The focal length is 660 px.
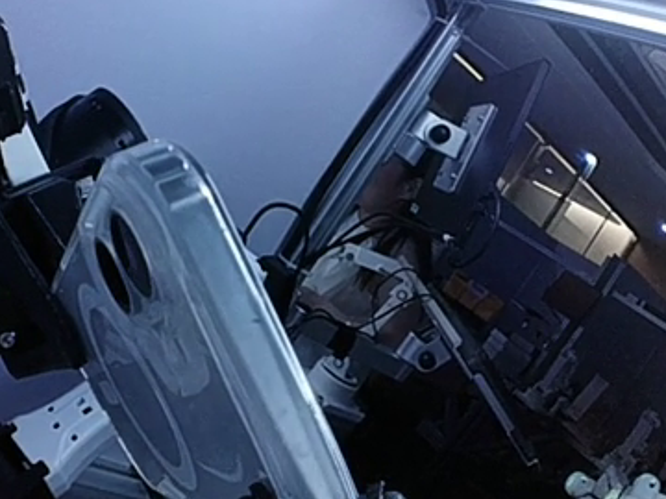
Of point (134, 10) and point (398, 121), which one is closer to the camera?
point (134, 10)

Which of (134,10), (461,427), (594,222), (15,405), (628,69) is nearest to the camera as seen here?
(134,10)

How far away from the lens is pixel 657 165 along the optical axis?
4.290 m

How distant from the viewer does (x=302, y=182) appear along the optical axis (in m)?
0.745

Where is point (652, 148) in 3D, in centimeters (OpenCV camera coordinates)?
(223.1, -66.7, 415.9)

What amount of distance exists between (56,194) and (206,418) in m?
0.157

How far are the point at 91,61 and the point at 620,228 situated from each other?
16.451ft

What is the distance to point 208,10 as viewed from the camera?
24.01 inches

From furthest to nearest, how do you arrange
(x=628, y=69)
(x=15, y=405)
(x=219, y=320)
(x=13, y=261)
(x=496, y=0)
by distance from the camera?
1. (x=628, y=69)
2. (x=15, y=405)
3. (x=496, y=0)
4. (x=13, y=261)
5. (x=219, y=320)

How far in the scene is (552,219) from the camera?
16.123 feet

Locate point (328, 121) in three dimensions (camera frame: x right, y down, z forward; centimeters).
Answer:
(-0.5, -14.4, 72.6)

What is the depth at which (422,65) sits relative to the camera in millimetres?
724

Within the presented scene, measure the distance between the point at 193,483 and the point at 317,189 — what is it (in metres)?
0.626

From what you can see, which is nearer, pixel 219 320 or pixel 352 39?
pixel 219 320

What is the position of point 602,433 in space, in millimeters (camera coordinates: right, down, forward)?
(1389, 967, 3113)

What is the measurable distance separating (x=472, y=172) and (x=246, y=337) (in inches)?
25.73

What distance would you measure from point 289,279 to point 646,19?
0.468 meters

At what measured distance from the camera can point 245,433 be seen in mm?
94

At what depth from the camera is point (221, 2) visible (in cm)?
61.2

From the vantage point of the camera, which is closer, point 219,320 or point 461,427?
point 219,320

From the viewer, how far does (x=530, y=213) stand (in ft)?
16.151

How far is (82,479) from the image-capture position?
0.714 m

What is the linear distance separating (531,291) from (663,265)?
2190mm
